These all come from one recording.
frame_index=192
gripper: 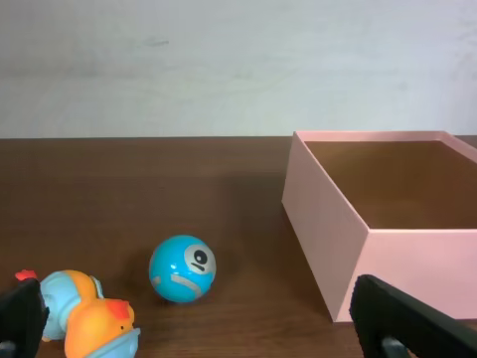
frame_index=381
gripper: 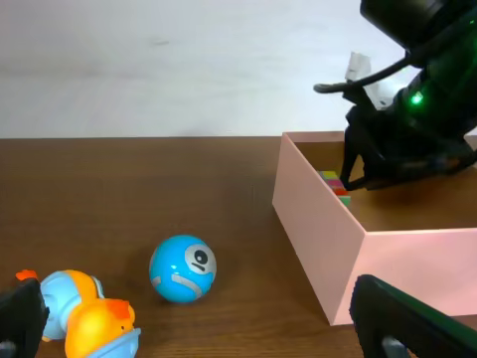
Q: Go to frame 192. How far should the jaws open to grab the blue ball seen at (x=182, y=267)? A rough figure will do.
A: 56 mm.
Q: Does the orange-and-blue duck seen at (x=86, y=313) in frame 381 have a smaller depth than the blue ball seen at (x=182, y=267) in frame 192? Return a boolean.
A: True
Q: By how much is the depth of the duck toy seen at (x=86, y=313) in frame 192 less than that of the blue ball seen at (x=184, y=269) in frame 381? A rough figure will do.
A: 39 mm.
